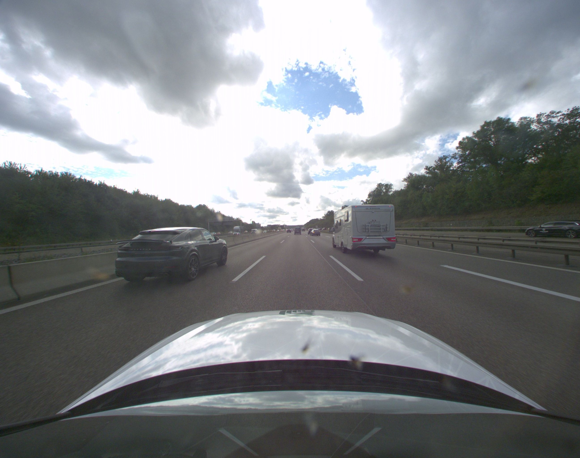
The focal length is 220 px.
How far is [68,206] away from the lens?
4766 cm

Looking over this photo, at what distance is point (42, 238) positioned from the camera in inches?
1656

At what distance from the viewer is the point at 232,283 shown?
615 cm

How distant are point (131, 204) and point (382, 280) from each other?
83.8m

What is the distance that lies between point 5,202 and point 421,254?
66985 millimetres

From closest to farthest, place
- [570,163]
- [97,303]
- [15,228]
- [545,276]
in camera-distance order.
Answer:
[97,303] → [545,276] → [570,163] → [15,228]

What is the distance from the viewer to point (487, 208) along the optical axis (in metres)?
34.0

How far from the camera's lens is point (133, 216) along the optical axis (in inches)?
2654

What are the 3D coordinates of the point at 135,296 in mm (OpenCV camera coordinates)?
(-3097, 1327, 4226)

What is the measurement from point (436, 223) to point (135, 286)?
50284mm

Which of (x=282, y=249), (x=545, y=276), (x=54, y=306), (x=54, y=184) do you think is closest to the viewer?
(x=54, y=306)

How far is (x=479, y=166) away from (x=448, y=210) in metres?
11.1

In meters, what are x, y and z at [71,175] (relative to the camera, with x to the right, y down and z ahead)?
(-63.81, -14.73, 62.24)

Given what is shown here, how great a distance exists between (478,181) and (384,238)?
38.4 meters

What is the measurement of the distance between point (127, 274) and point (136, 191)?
9022 centimetres

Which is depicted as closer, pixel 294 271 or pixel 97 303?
pixel 97 303

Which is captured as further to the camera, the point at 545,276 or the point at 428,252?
the point at 428,252

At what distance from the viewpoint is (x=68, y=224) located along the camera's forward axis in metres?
49.8

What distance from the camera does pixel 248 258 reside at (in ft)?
37.4

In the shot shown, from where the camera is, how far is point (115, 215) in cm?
5827

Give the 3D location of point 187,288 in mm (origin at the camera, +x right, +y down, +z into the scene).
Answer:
(-2832, 1610, 5789)

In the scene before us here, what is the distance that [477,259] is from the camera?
9886 millimetres

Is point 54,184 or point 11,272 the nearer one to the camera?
point 11,272
